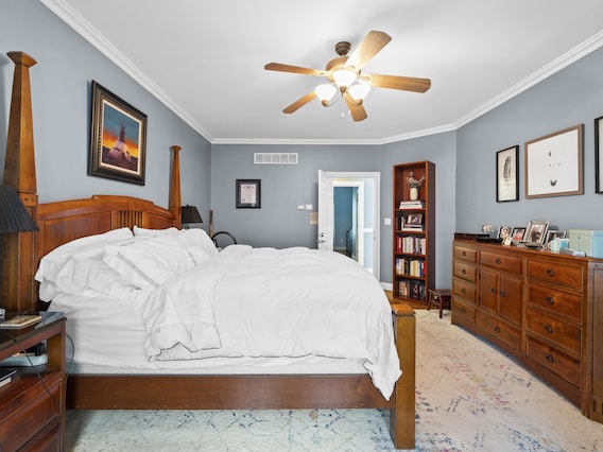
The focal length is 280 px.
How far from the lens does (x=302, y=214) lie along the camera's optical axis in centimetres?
504

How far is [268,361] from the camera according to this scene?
5.06ft

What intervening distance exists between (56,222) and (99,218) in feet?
1.20

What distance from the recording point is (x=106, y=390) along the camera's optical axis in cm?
153

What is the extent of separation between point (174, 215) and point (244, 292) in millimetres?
2187

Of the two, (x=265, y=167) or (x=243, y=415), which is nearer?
(x=243, y=415)

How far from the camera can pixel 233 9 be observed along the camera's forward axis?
6.17ft

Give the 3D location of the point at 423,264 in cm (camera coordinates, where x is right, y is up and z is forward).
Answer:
(188, -60, 444)

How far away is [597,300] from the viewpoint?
1.77m

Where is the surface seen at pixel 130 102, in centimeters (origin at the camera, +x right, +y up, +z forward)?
(-161, 116, 263)

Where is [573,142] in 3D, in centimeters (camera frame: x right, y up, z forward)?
(229, 70, 244)

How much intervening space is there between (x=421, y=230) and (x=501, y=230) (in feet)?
4.26

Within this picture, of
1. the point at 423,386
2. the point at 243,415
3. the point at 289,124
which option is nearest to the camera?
the point at 243,415

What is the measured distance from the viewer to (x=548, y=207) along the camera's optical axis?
2723 millimetres

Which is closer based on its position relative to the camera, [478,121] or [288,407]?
[288,407]

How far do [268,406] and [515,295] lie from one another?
2.21m

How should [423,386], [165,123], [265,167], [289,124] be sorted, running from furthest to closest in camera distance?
1. [265,167]
2. [289,124]
3. [165,123]
4. [423,386]

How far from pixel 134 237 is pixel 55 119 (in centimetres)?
95

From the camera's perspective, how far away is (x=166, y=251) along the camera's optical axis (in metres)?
2.01

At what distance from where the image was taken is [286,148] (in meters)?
4.98

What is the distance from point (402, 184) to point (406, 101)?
5.54 ft

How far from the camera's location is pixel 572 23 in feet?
6.80
